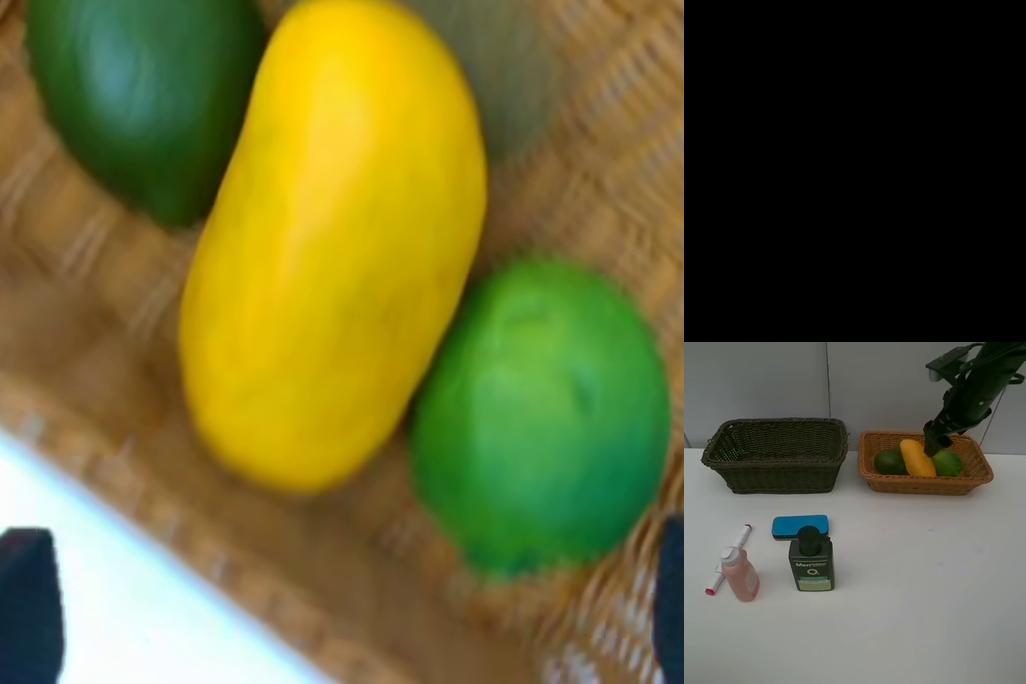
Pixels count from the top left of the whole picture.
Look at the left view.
Would the bright green round fruit at pixel (545, 414) go between two walls 0.1 m apart? Reply YES or NO. Answer: YES
Camera-to-bright green round fruit at pixel (545, 414) range? A rough figure will do. Answer: 0.20 m
